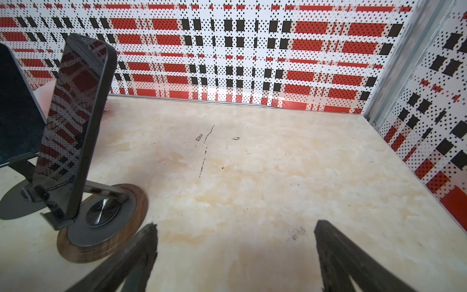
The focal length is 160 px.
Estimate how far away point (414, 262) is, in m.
0.173
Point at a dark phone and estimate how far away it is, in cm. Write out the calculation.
Location: (88, 65)
Edges: (50, 209), (94, 39)
Apparent size = √((94 − 50)² + (209 − 39)²) = 176 px
Real size ≈ 14.7 cm
Distance = focal length × real size ÷ apparent size = 160 × 14.7 ÷ 176 = 13.4 cm
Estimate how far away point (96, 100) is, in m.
0.129
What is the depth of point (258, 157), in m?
0.291
